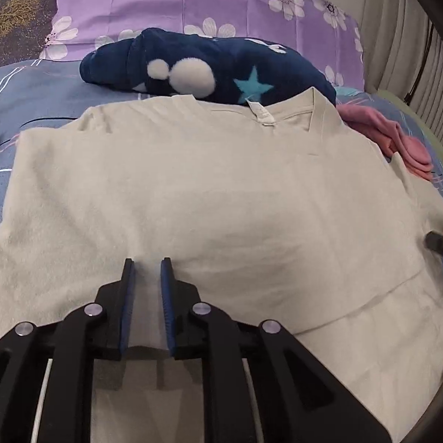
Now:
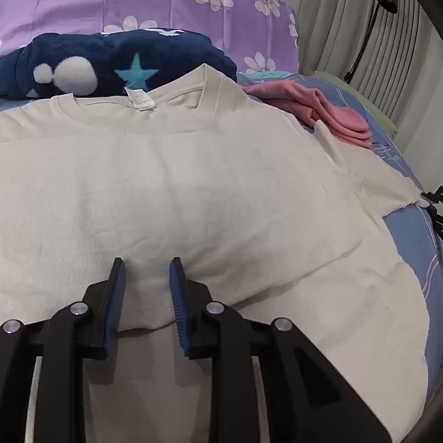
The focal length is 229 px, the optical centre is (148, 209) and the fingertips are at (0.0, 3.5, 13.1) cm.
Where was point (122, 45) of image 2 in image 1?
[241, 55]
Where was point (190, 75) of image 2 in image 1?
[302, 96]
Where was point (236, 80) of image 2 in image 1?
[335, 105]
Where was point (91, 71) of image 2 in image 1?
[210, 76]
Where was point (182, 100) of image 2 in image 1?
[297, 120]
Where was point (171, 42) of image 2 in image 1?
[284, 60]
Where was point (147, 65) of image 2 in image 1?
[263, 80]
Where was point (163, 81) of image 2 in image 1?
[278, 98]
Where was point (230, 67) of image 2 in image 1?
[331, 92]
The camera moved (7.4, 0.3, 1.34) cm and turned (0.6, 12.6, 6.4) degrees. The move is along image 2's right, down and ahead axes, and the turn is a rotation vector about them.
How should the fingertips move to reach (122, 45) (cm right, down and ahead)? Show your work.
In image 1: (241, 55)
Lens distortion: too large to triangulate
Depth by eye ≈ 23.1 cm
Right of the camera ≈ -3.2 cm
Down from the camera ≈ -20.4 cm
Offset = (right, down, depth) - fingertips = (-3.2, -20.4, 23.1) - (0.0, 3.5, 13.1) = (-3.2, -23.9, 10.0) cm
Between the fingers? no
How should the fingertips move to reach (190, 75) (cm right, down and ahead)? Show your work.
In image 1: (302, 96)
Lens distortion: too large to triangulate
Depth by eye ≈ 23.6 cm
Right of the camera ≈ 5.1 cm
Down from the camera ≈ -16.0 cm
Offset = (right, down, depth) - fingertips = (5.1, -16.0, 23.6) - (0.0, 3.5, 13.1) = (5.1, -19.5, 10.5) cm
Between the fingers? no
